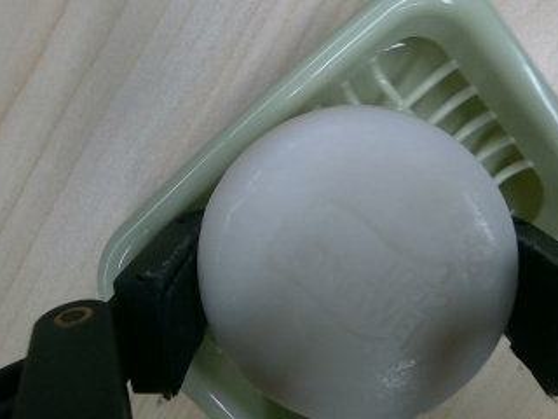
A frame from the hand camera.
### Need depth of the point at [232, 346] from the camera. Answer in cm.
7.8 centimetres from the camera.

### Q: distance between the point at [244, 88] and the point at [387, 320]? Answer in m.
Around 0.084 metres, point to point.

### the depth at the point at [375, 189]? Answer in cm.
Roughly 6.8 centimetres from the viewpoint.

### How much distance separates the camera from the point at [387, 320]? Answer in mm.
The camera is 70 millimetres from the point at [387, 320].

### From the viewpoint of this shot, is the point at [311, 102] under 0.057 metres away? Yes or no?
no

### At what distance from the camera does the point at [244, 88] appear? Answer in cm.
Somewhere near 12.1 centimetres.

